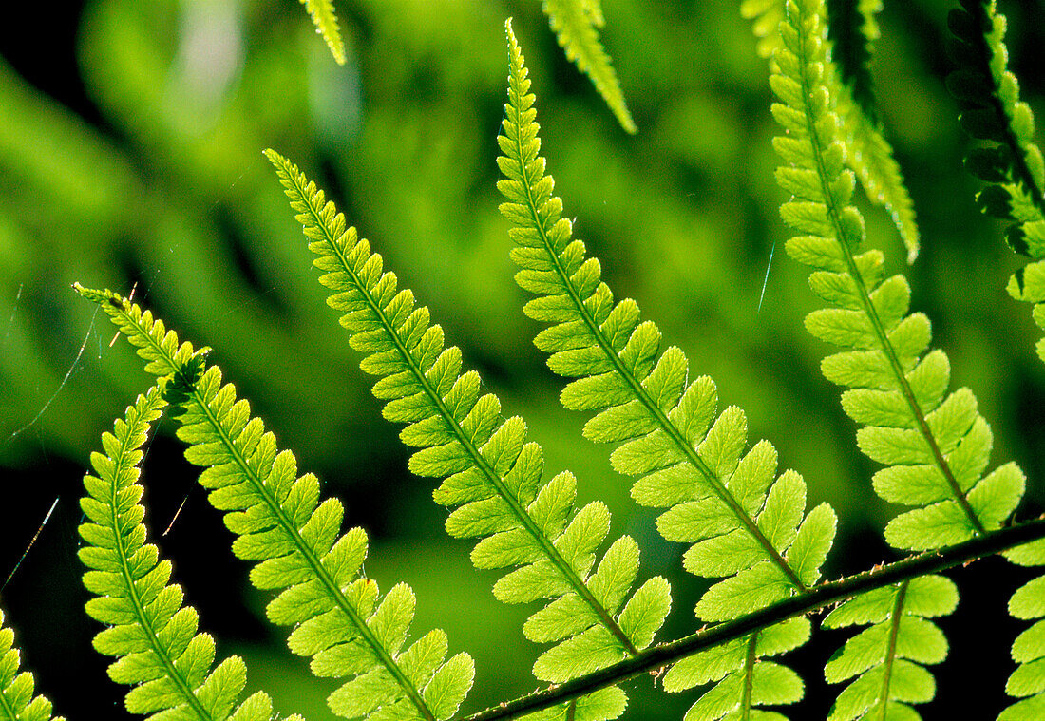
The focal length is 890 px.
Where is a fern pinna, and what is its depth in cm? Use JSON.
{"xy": [264, 540], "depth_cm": 12.9}
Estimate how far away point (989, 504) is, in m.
0.127
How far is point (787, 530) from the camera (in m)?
0.132
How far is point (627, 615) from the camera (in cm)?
13.3
